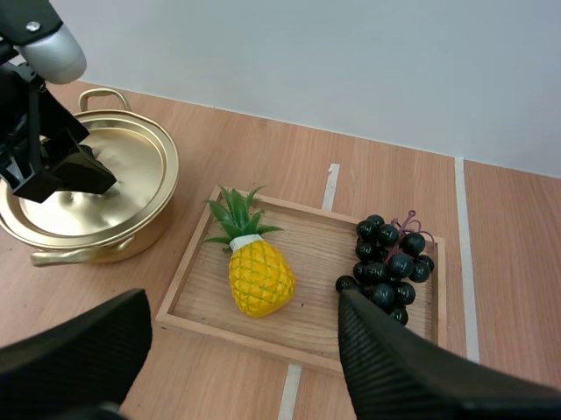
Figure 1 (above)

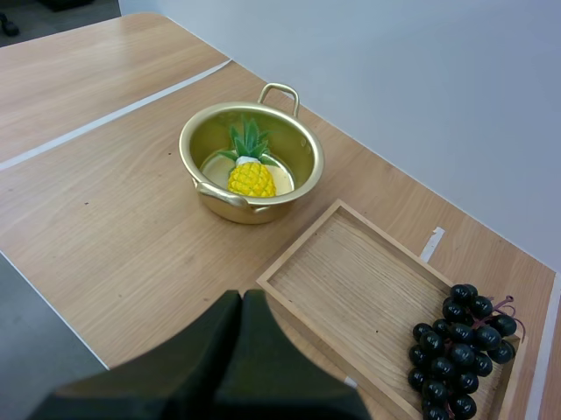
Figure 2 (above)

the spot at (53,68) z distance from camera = 50.2 centimetres
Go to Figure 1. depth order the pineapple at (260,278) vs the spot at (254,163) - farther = the spot at (254,163)
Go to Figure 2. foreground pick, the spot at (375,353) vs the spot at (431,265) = the spot at (375,353)
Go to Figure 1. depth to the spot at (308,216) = 38.0 centimetres
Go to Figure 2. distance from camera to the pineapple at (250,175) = 37.9 centimetres
